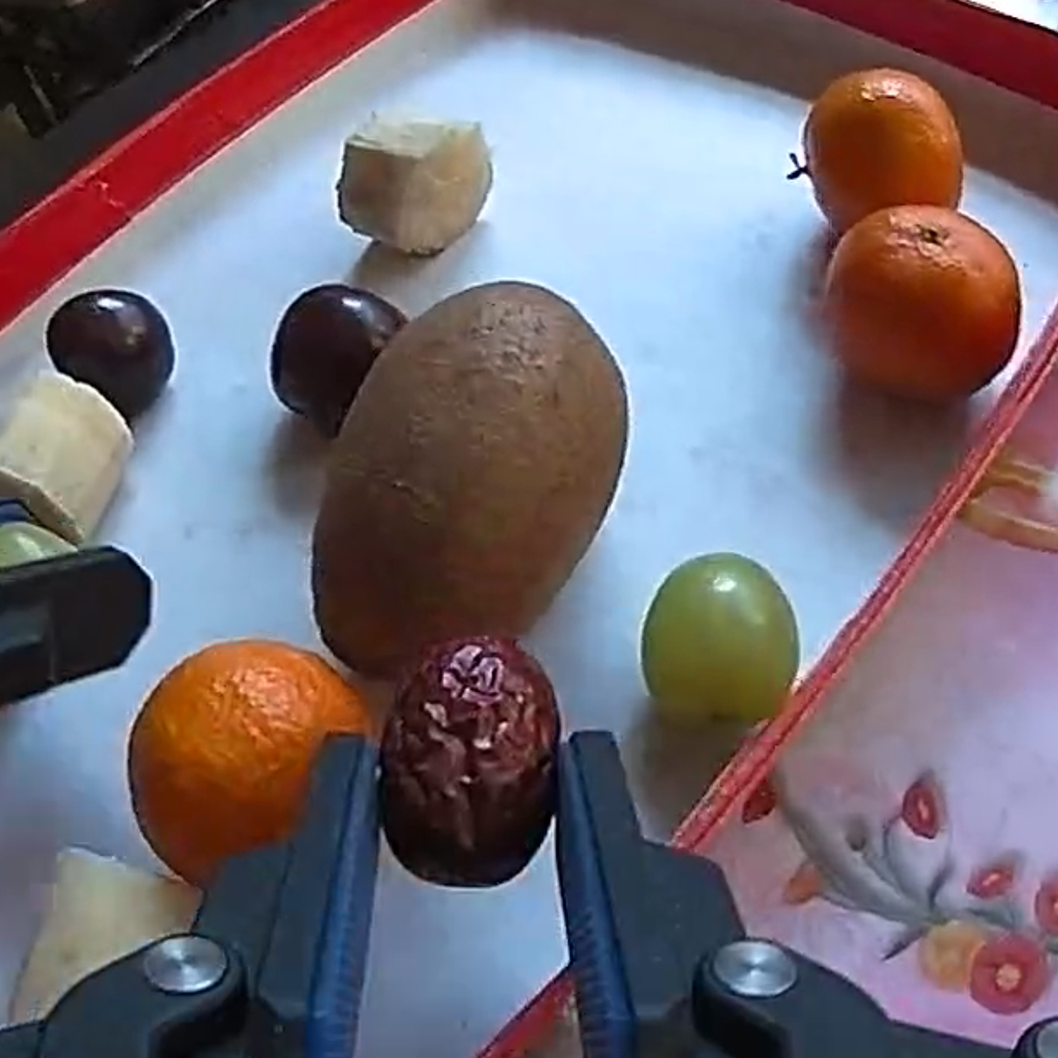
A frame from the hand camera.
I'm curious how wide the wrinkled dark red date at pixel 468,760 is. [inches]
About 0.8 inches across.
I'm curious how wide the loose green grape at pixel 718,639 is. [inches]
About 0.9 inches across.
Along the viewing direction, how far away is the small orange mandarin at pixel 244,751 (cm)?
12.8 centimeters or so.
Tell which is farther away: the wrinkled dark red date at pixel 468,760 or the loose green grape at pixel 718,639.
That's the loose green grape.
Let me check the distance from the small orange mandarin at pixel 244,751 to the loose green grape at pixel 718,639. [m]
They're about 0.064 meters apart.
